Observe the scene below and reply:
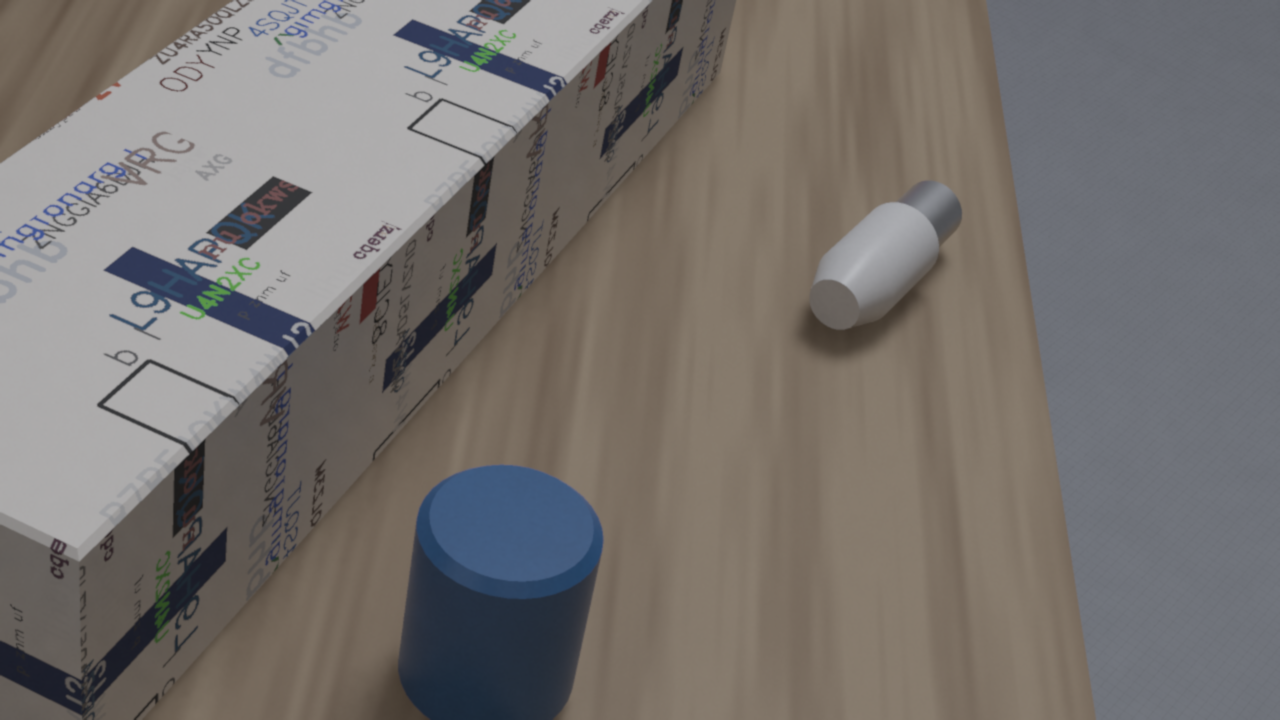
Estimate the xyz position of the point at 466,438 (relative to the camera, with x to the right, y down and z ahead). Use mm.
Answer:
(-25, 11, 282)

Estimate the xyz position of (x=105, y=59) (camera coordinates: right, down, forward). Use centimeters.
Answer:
(-9.2, -5.2, 34.1)

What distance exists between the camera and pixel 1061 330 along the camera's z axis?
1963 millimetres

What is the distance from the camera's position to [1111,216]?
2140mm

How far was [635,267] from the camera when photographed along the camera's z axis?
32.0cm

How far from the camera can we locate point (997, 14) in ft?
8.060

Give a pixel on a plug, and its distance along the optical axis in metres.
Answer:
(884, 256), 0.311 metres

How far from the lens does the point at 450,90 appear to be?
281 millimetres

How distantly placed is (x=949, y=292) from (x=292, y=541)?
12.5cm

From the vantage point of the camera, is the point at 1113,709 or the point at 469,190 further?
the point at 1113,709

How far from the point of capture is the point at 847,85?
376mm

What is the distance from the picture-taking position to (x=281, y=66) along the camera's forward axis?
278 mm

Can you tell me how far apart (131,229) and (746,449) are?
0.095 meters

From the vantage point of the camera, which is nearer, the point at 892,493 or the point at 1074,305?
the point at 892,493

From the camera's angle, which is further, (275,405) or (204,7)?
(204,7)

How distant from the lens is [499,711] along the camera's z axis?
0.774 ft

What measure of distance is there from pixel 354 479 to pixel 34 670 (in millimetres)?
62

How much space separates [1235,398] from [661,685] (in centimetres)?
176.8
